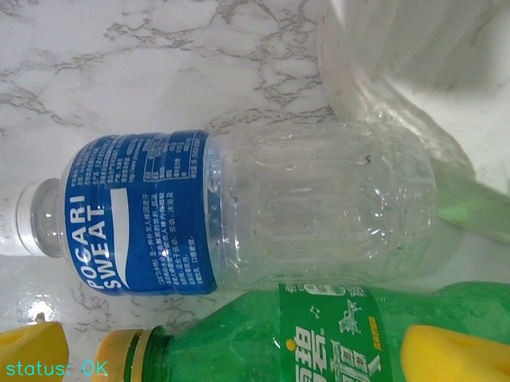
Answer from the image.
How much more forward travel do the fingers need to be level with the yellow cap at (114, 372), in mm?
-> 12 millimeters.
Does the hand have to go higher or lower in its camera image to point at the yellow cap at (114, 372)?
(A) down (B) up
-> (A) down
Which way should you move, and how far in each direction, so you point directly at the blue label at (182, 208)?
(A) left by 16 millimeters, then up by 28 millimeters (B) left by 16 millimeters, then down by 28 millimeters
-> (A) left by 16 millimeters, then up by 28 millimeters
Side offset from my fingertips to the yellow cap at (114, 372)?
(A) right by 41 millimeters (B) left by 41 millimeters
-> (B) left by 41 millimeters
